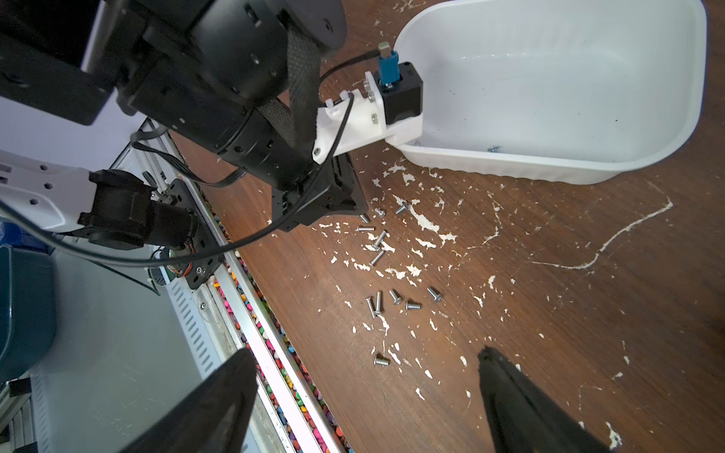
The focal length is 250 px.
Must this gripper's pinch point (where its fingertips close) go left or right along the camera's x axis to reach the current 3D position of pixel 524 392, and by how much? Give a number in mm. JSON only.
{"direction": "right", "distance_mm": 45}

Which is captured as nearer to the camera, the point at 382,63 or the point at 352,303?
the point at 382,63

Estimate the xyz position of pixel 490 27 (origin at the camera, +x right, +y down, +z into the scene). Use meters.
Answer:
(0.137, -0.195, 0.276)

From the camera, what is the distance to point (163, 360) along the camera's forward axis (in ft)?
1.28

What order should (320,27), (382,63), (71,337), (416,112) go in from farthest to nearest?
(71,337), (416,112), (382,63), (320,27)

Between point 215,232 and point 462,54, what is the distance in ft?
1.38

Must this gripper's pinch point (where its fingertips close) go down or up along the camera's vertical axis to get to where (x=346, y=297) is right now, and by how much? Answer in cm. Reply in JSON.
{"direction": "down", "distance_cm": 3.7}

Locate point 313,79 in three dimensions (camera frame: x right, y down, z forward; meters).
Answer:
(-0.022, -0.057, 0.110)

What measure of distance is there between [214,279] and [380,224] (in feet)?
0.89

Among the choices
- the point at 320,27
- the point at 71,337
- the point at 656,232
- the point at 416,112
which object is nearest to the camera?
the point at 320,27

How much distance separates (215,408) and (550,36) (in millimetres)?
384

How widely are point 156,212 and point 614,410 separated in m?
0.54

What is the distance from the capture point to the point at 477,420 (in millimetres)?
237

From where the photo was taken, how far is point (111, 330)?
1.463ft

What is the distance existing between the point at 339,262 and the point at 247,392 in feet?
0.75

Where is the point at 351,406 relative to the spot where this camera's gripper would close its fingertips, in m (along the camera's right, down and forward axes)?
(-0.014, 0.141, 0.185)

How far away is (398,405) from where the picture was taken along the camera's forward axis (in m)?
0.26

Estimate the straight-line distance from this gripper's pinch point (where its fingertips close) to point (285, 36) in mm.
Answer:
124

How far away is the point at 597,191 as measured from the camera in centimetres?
24.1

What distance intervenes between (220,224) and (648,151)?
51.6 centimetres

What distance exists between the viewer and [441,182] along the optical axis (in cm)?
29.7

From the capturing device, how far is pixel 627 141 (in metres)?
0.24

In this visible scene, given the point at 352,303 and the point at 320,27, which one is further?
the point at 352,303

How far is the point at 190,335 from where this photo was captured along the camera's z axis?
14.91 inches

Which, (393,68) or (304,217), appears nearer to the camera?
(393,68)

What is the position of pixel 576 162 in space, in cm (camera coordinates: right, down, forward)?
(16.4, -4.1, 19.7)

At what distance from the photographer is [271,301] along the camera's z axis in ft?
1.14
